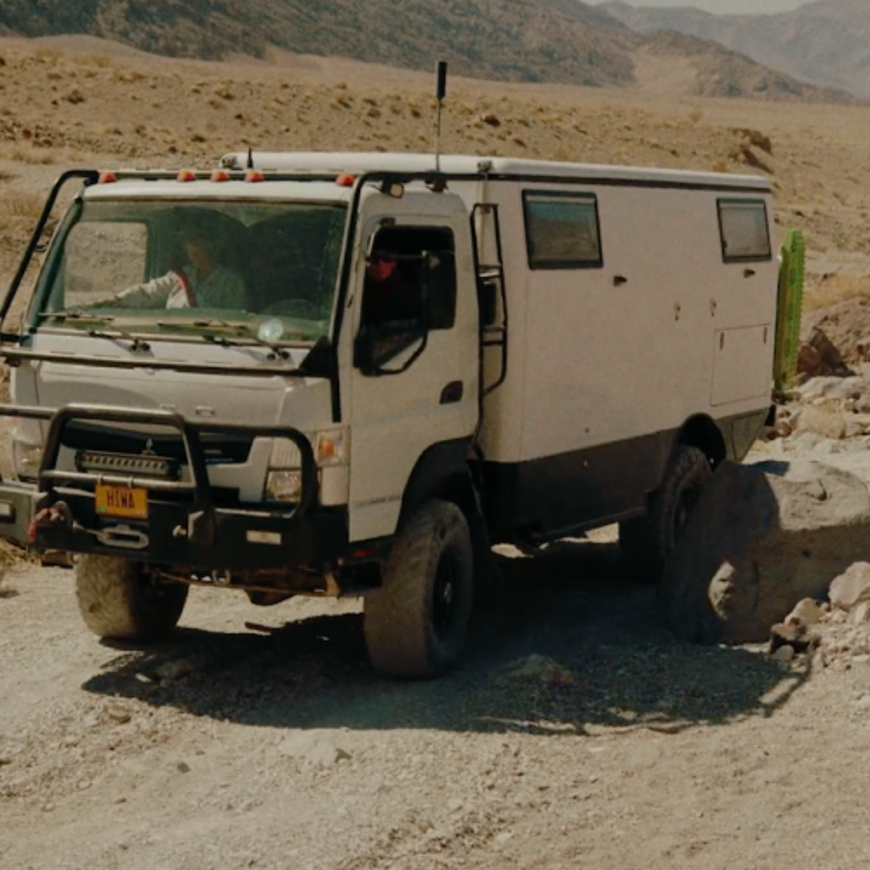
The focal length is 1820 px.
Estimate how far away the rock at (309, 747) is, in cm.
807.0
